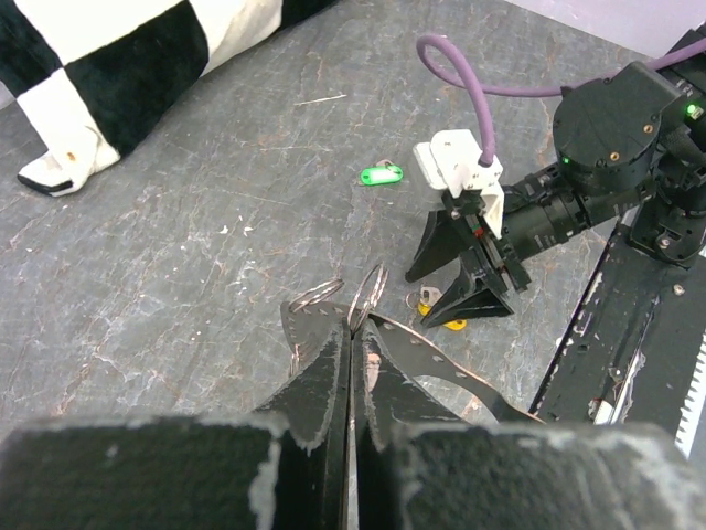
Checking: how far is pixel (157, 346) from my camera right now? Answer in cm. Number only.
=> 44.1
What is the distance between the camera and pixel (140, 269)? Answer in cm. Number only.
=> 48.2
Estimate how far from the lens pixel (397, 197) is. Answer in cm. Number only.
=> 54.2
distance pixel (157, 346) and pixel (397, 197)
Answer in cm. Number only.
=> 29.5
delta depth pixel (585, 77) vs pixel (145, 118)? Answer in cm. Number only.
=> 13.1
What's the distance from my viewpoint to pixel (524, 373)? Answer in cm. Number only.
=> 43.9
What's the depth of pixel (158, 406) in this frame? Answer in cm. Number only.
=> 41.2
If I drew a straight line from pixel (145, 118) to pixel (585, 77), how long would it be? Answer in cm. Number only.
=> 58.8
